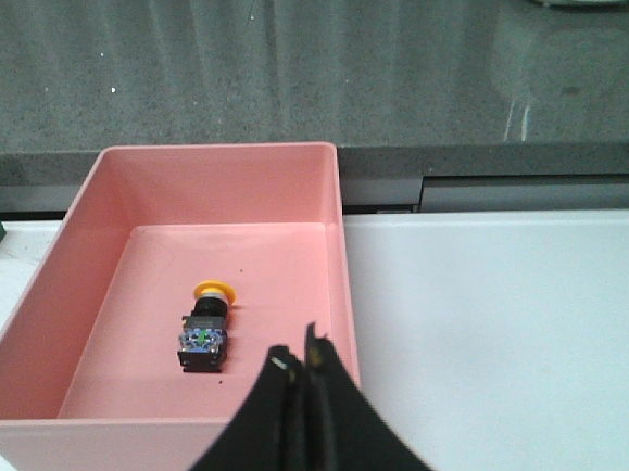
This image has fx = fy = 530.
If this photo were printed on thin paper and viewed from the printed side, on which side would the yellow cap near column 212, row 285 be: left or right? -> Left
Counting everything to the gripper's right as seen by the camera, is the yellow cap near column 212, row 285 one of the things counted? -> No
